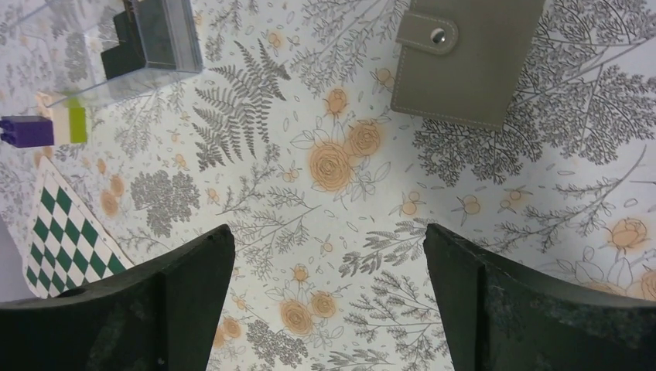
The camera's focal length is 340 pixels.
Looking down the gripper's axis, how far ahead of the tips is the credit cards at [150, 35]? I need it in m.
0.234 m

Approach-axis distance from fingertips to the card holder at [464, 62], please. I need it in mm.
120 mm

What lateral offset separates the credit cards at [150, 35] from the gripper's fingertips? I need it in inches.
left 6.8 in

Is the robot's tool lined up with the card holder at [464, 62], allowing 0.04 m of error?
no

